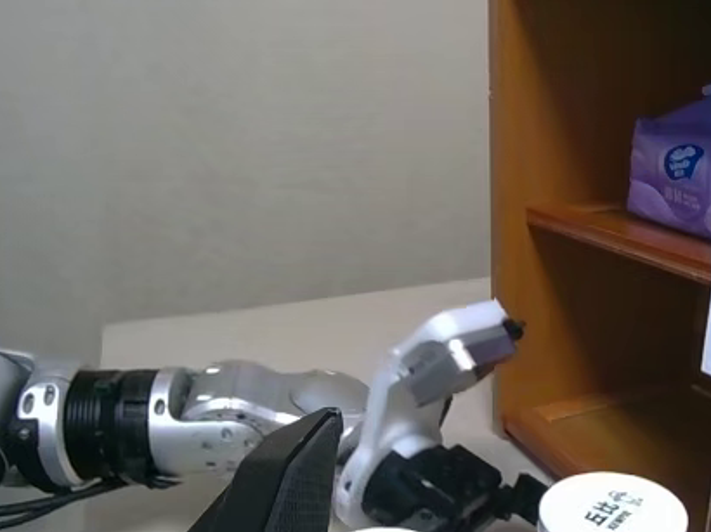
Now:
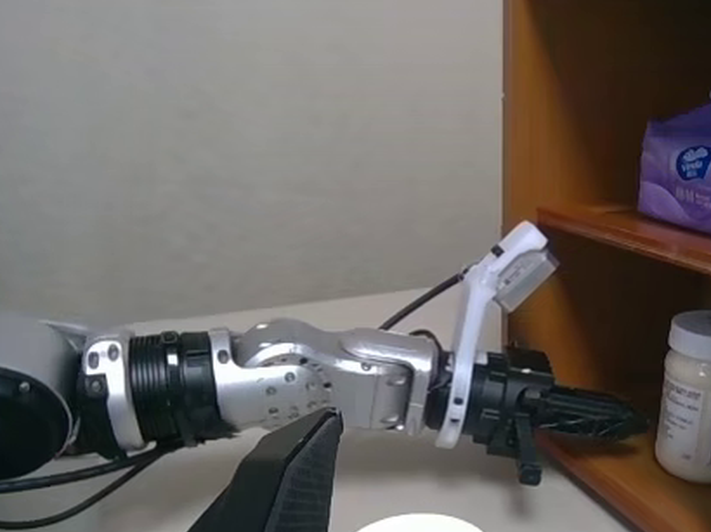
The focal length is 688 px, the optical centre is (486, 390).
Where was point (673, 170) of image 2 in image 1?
[661, 169]
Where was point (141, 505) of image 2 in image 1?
[126, 508]
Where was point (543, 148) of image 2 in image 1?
[530, 146]
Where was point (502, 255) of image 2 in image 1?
moved
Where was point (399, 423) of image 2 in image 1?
moved
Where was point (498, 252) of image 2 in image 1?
moved
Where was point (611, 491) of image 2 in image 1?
hidden
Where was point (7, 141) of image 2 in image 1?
[11, 140]
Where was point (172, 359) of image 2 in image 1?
moved
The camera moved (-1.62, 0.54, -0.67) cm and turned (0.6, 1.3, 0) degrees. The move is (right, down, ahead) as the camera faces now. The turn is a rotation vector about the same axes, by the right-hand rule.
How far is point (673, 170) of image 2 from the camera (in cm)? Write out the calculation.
Same point in image 1: (661, 169)
Lens distortion: small
Without the rotation = (661, 169) rotated by (-0.6, -1.3, 0) degrees = (644, 178)
Shift in x = 644 − 673 = -29 px
Pixels from centre = 644 − 486 = 158 px
Depth = (focal length × move right − pixels from centre × move ahead) / shift = (688 × (-1.62) − 158 × (-0.67)) / (-29) = (-1114.56 − (-105.86)) / (-29) = -1008.7 / (-29) = 34.8 cm
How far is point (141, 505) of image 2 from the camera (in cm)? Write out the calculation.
Same point in image 1: (126, 508)
Lens distortion: small
Without the rotation = (126, 508) rotated by (-0.6, -1.3, 0) degrees = (105, 517)
Shift in x = 105 − 141 = -36 px
Pixels from centre = 105 − 486 = -381 px
Depth = (focal length × move right − pixels from centre × move ahead) / shift = (688 × (-1.62) − (-381) × (-0.67)) / (-36) = (-1114.56 − 255.27) / (-36) = -1369.83 / (-36) = 38.1 cm
